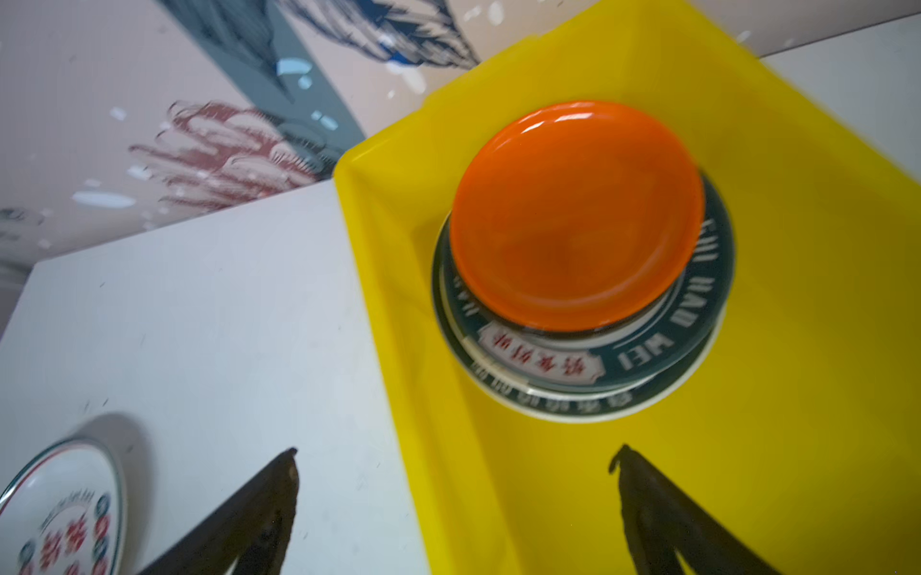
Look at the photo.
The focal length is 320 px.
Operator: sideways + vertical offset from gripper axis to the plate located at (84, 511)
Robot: 35.2 centimetres to the left / 23.1 centimetres down
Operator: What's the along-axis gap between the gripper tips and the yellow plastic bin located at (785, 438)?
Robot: 6.5 centimetres
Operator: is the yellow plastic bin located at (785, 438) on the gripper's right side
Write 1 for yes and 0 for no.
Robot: 1
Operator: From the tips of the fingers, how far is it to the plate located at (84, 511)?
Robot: 43.9 centimetres
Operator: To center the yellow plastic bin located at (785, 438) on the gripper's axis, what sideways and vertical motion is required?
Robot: 19.0 centimetres to the right / 7.2 centimetres down
